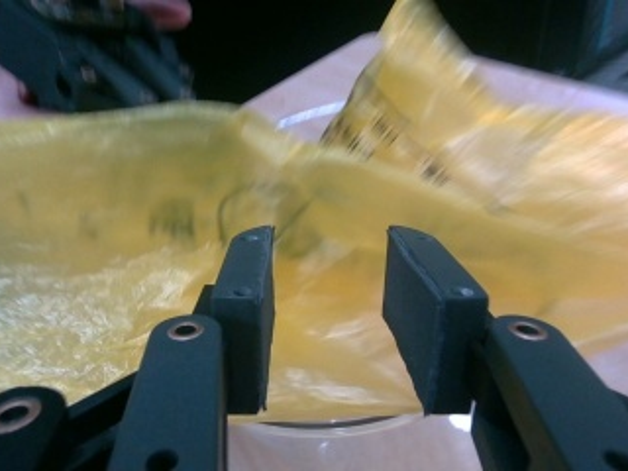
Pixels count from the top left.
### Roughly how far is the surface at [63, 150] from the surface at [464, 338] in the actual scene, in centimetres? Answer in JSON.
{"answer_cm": 15.5}

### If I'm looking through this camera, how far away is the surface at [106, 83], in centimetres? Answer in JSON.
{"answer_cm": 17.0}

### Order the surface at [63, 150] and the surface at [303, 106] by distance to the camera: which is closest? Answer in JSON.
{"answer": "surface at [63, 150]"}

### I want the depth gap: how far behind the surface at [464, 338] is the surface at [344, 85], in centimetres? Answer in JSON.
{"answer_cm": 49.0}

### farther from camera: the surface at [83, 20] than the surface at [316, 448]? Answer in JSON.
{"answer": false}

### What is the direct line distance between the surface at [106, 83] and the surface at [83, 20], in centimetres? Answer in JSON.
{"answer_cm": 3.5}

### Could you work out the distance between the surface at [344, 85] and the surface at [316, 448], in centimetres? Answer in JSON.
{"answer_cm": 44.9}

